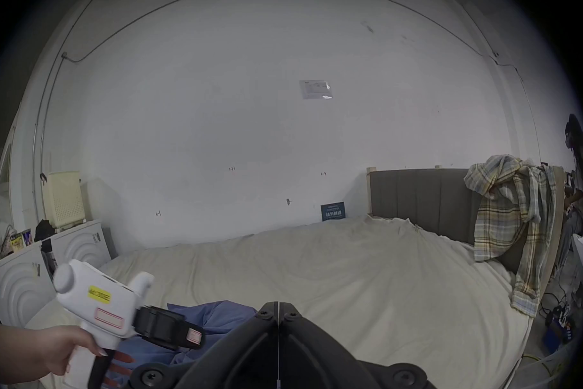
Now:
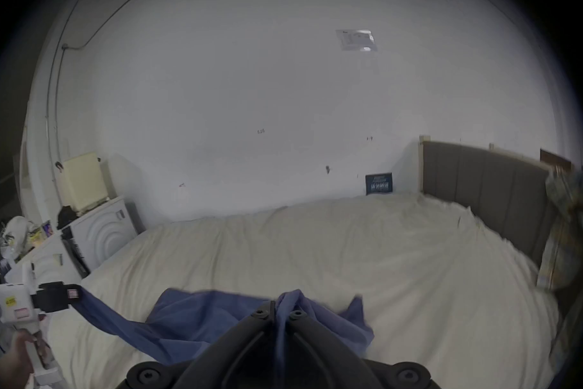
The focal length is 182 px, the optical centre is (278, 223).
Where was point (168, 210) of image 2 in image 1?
[143, 237]
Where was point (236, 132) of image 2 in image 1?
[210, 168]
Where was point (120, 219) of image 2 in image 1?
[96, 241]
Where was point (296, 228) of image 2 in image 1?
[262, 248]
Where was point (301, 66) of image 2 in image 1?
[268, 113]
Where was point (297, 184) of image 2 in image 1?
[262, 215]
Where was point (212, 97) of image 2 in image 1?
[192, 135]
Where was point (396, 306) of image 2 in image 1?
[344, 288]
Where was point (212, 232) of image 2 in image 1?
[187, 255]
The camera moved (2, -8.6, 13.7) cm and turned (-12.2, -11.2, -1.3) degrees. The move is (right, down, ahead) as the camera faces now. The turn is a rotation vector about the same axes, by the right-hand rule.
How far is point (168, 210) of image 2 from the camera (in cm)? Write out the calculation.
Match in image 1: (143, 237)
Lens distortion: too large to triangulate
Estimated depth ≈ 125.4 cm
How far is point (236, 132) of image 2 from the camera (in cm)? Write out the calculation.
Match in image 1: (210, 168)
Lens distortion: too large to triangulate
Estimated depth ≈ 95.9 cm
